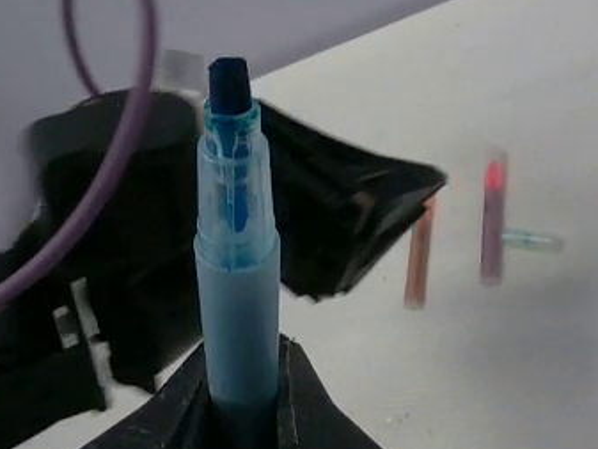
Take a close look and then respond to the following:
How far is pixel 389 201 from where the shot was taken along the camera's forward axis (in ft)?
1.19

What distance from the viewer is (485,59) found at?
624mm

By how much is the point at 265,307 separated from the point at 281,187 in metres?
0.24

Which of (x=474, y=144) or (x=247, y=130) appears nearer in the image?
(x=247, y=130)

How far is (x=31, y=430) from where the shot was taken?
274 mm

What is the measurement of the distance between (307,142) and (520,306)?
0.22 meters

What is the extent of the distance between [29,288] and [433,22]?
1.742 feet

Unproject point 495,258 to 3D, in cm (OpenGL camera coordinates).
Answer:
(14.5, -2.6, -51.9)

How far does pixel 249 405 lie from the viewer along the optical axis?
11.2 cm

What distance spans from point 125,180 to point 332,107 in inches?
19.06

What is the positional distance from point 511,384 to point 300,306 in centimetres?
20.3

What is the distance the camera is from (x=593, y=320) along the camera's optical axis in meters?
0.46

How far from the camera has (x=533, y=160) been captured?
543 mm

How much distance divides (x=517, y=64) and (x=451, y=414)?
30.1 cm

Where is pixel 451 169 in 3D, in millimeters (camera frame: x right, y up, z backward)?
(126, 45, -586)

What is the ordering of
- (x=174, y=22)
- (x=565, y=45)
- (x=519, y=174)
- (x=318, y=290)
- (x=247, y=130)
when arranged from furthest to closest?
(x=174, y=22) → (x=565, y=45) → (x=519, y=174) → (x=318, y=290) → (x=247, y=130)

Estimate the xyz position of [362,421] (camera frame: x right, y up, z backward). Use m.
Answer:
(0.048, -0.148, -0.517)

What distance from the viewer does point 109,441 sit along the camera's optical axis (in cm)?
9.0

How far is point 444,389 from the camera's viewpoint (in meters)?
0.49

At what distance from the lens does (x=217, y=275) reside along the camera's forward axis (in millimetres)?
97

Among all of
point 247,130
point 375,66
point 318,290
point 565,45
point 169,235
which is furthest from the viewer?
point 375,66

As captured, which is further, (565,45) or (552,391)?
(565,45)

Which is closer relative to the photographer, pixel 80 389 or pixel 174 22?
pixel 80 389
